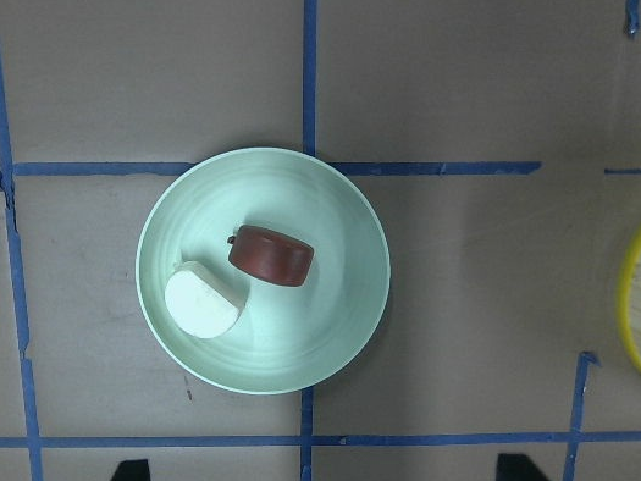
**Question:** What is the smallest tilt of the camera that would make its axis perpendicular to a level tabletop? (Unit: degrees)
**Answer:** 12

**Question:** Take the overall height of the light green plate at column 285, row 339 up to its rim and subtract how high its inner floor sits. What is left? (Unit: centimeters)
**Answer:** 2.1

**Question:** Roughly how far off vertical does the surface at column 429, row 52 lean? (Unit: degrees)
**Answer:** 90

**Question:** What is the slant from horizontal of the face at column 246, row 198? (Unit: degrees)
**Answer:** 3

